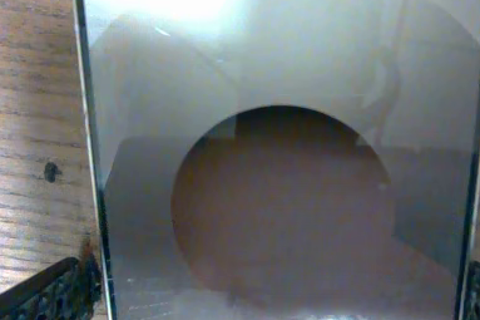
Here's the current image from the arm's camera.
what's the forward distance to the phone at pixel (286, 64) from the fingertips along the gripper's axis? ~1 centimetre.
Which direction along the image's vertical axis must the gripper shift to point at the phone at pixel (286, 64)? Up.
